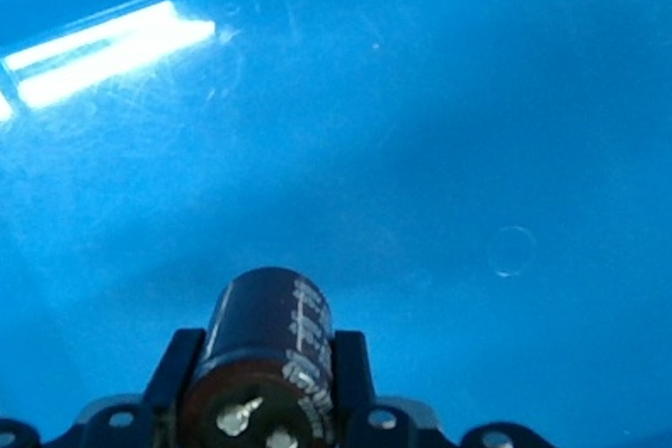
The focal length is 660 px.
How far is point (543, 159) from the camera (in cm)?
19.9
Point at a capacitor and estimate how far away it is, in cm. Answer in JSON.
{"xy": [271, 336], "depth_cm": 12.6}
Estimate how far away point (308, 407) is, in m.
0.117
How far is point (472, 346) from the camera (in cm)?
21.1
